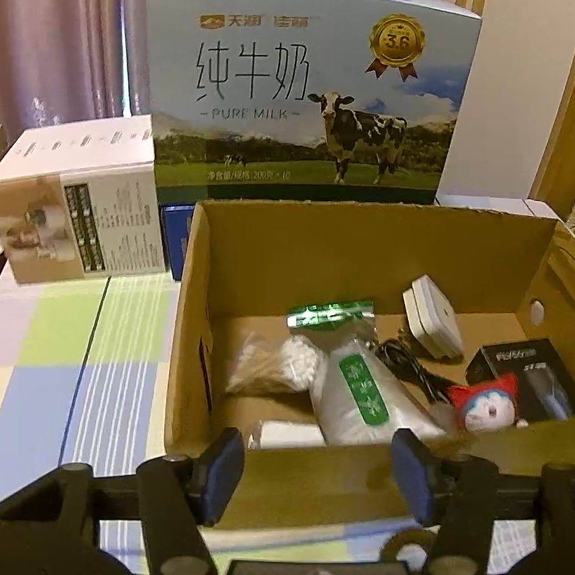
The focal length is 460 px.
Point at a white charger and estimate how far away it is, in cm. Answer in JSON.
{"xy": [432, 323], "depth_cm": 38.0}
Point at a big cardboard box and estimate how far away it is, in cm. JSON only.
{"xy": [258, 260], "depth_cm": 37.9}
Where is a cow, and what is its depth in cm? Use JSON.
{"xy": [347, 127], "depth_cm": 36.4}
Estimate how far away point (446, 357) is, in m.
0.42
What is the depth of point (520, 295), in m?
0.45
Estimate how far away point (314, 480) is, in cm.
23.0
